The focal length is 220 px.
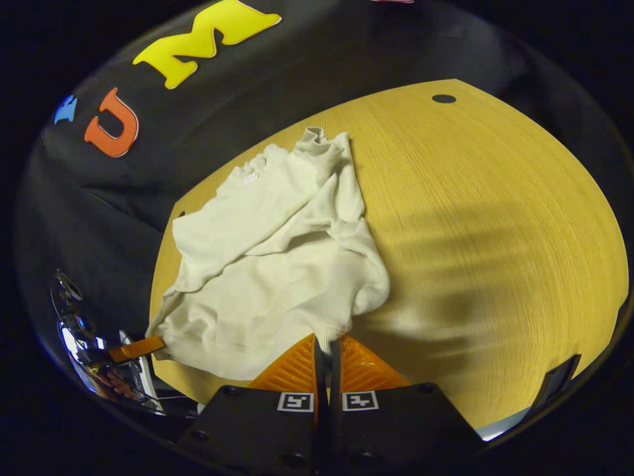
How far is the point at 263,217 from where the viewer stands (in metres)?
0.352

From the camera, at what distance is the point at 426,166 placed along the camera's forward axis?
26.0 cm

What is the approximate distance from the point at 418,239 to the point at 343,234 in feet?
0.289

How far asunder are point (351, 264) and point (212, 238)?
305 millimetres

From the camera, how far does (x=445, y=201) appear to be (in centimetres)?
22.3

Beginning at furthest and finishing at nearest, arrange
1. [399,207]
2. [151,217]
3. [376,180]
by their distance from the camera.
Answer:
1. [151,217]
2. [376,180]
3. [399,207]

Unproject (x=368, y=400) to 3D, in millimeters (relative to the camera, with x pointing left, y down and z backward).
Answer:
(-18, 70, -56)

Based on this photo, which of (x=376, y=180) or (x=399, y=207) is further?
(x=376, y=180)

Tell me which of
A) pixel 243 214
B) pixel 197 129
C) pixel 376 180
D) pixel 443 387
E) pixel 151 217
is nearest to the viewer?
pixel 443 387

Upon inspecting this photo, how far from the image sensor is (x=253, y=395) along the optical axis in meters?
0.060

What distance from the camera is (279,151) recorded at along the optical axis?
0.448m

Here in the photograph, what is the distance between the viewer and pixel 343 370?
0.089 metres

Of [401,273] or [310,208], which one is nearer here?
[401,273]

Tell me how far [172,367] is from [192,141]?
0.739 m

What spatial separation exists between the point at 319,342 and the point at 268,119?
62.9cm

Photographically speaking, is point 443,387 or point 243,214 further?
point 243,214

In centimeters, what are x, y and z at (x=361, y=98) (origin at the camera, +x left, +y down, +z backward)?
(-11.5, -43.5, -45.5)

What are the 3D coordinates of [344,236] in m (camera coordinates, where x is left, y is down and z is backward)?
(-0.032, -0.002, -0.243)

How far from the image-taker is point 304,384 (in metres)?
0.077

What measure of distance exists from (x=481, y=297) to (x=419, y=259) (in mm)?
84

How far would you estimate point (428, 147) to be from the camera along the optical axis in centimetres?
27.4

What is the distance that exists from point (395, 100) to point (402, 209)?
37.3 cm

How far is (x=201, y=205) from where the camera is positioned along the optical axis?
585 millimetres
